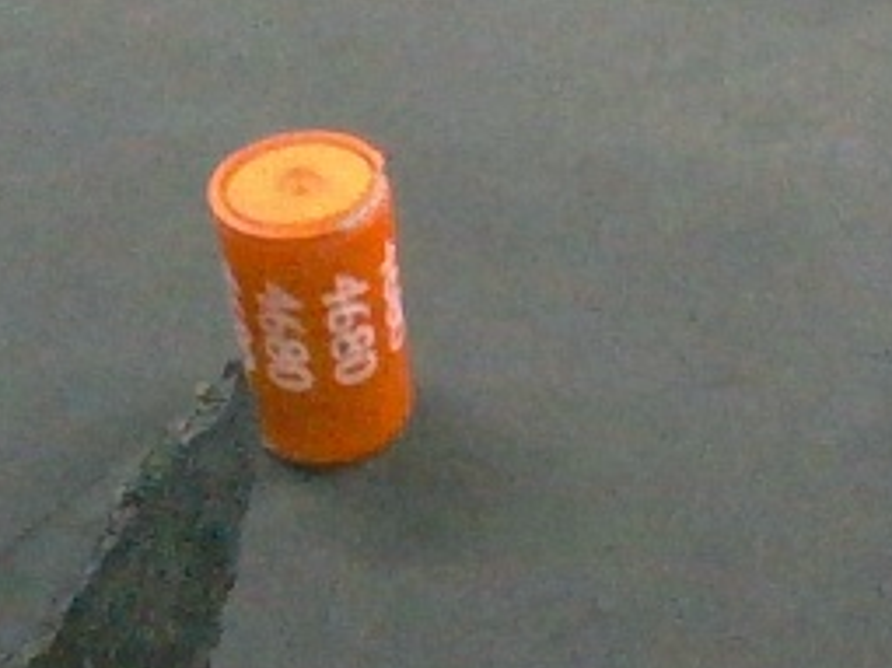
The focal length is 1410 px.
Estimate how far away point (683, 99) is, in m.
0.57
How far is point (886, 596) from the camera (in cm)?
35.2
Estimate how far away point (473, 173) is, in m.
0.51
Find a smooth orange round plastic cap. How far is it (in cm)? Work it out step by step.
Location: (299, 183)
Endpoints: (218, 185), (372, 185)
Size in the image = 372 - 218 = 154 px
True size ≈ 3.9 cm
Depth = focal length × true size / size in the image = 1410 × 3.9 / 154 = 35.7 cm
